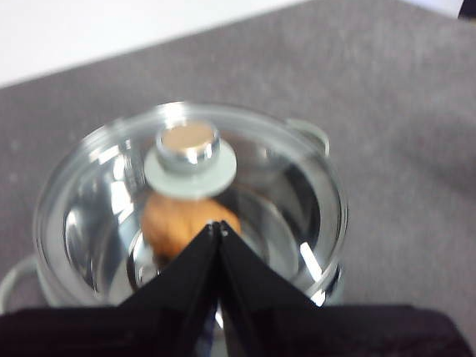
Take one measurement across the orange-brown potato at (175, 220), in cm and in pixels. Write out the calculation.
Physical size ≈ 7.5 cm
Endpoints: (143, 234), (219, 203)
Apparent size = √((219 - 143)² + (234 - 203)²) = 82 px
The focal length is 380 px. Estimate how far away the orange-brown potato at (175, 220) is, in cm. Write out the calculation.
Depth = focal length × physical size / apparent size = 380 × 7.5 / 82 = 34.8 cm
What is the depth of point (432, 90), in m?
0.649
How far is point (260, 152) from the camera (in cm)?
38.1
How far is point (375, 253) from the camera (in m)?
0.416
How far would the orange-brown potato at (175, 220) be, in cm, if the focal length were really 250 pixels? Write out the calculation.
Depth = focal length × physical size / apparent size = 250 × 7.5 / 82 = 22.9 cm
